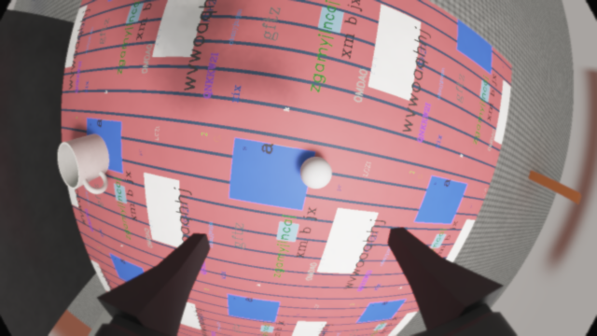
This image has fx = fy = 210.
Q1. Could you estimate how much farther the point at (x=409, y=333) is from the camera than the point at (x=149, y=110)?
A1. 140.7 centimeters

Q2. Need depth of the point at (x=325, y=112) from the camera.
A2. 27.6 centimeters

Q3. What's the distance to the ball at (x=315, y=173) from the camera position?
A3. 25.6 centimeters

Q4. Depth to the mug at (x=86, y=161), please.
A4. 21.4 centimeters

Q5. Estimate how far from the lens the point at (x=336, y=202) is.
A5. 31.6 centimeters

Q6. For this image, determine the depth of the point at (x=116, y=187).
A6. 28.8 centimeters

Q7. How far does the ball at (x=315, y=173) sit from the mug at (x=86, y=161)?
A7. 37.4 centimeters

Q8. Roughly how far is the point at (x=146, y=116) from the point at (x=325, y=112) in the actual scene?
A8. 27.6 centimeters

